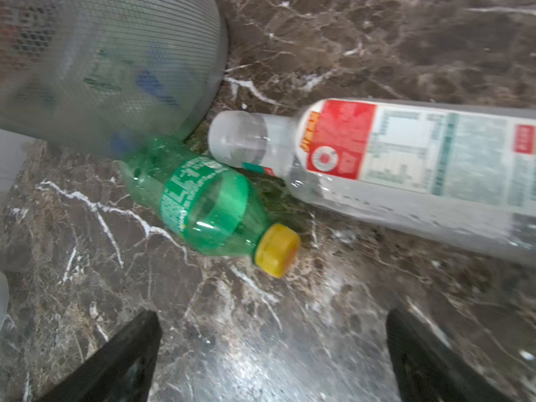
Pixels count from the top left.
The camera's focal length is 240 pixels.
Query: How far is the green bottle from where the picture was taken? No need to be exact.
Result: About 161 mm
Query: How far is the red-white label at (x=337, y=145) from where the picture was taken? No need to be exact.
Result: About 130 mm
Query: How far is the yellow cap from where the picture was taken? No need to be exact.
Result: About 149 mm
